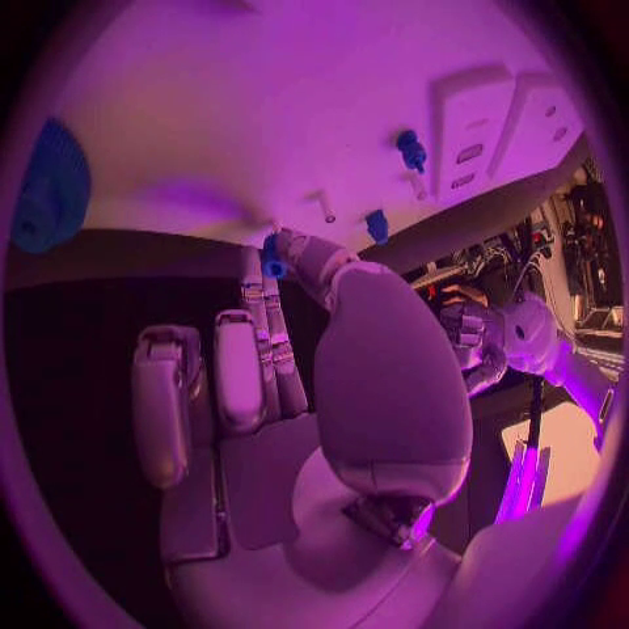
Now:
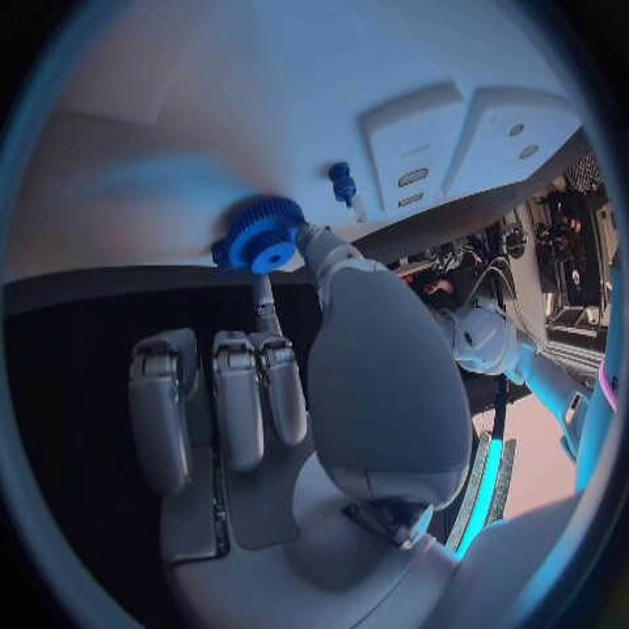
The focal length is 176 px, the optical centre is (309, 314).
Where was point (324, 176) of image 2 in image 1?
[392, 144]
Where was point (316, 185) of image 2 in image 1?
[384, 153]
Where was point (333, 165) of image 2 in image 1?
[402, 133]
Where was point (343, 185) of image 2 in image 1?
[415, 150]
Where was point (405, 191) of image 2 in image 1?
[461, 170]
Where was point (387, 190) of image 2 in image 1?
[445, 168]
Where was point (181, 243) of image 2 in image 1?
[233, 209]
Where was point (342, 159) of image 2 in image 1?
[411, 126]
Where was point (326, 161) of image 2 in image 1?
[396, 127]
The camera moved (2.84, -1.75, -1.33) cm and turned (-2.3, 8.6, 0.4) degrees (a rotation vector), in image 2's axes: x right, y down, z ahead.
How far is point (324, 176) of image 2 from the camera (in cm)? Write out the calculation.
In image 1: (392, 144)
Lens distortion: too large to triangulate
Depth ≈ 9.9 cm
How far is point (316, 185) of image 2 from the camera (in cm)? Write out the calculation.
In image 1: (384, 153)
Lens distortion: too large to triangulate
Depth ≈ 10.6 cm
